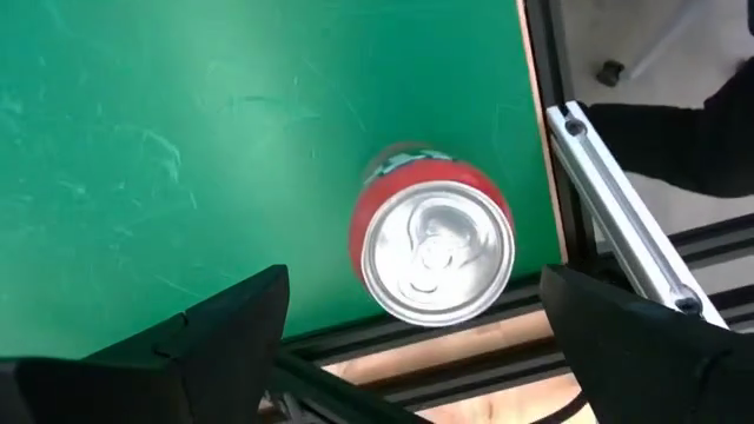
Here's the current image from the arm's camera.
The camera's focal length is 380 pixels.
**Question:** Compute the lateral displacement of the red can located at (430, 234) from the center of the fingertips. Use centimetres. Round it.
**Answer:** About 1 cm to the right.

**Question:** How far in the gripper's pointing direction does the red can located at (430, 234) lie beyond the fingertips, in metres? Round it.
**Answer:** Approximately 0.05 m.

